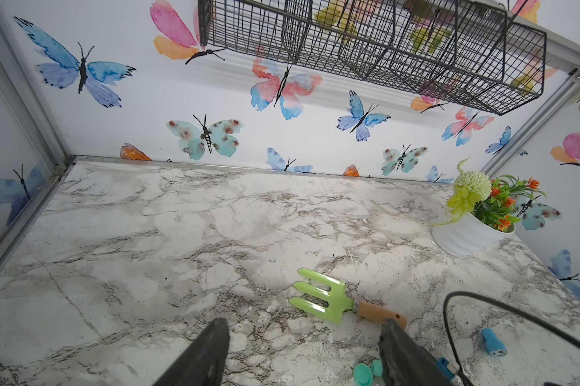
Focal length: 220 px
**Question:** Would the gripper have to move left or right to meet the teal cap at (362, 374)?
A) right
B) left
**Answer:** A) right

**Question:** Quick one: is the green garden fork leftward of the tool tip?
A) Yes
B) No
**Answer:** B) No

**Question:** how far till the fingertips are even with the green garden fork
A) 303 mm
B) 197 mm
**Answer:** B) 197 mm

